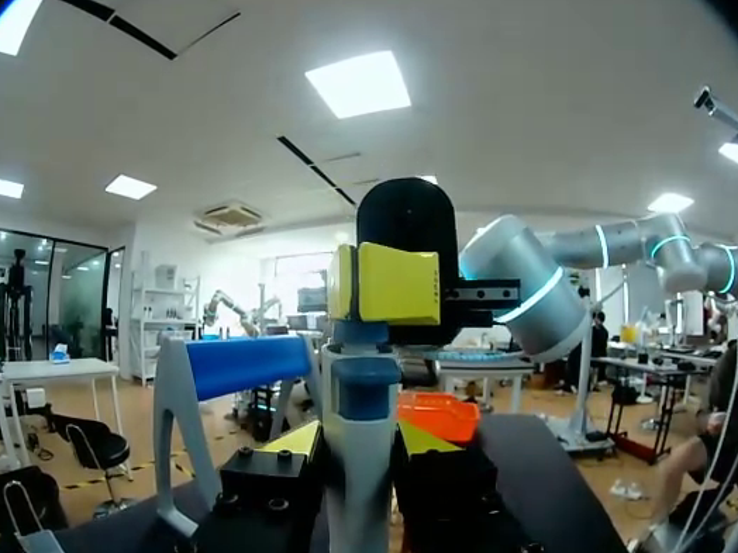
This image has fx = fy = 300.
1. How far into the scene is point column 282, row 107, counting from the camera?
1.99 meters
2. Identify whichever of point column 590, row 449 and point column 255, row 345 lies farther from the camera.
point column 590, row 449
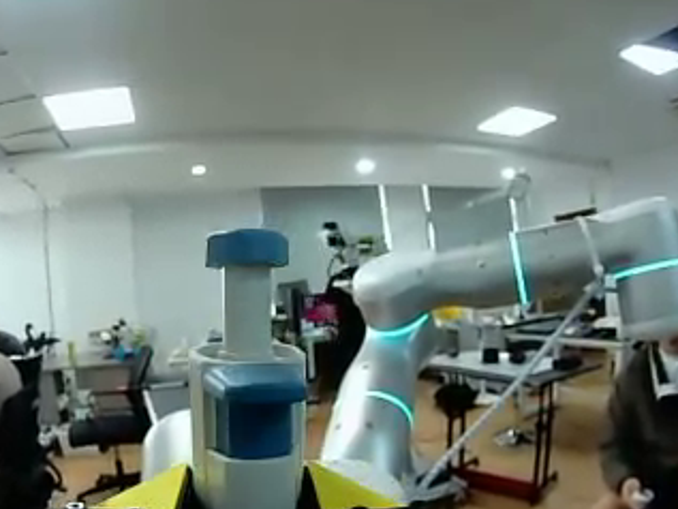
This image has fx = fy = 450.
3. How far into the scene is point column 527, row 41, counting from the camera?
2.58 meters
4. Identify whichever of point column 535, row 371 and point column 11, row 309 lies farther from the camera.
point column 11, row 309
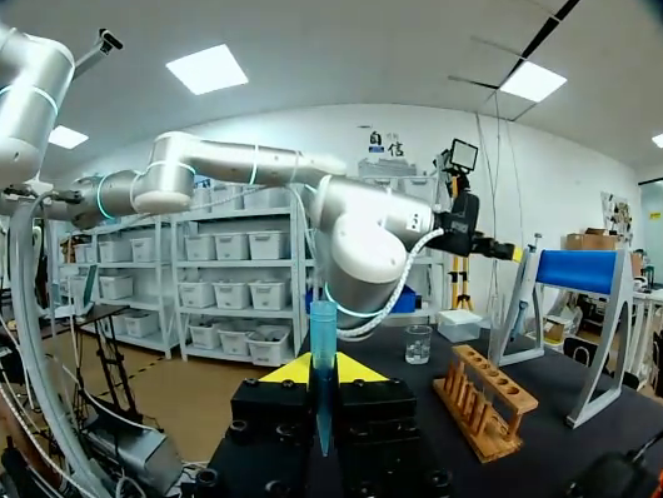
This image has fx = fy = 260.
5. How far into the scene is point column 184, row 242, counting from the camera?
2.42 meters
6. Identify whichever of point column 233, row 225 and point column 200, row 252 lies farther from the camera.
point column 233, row 225
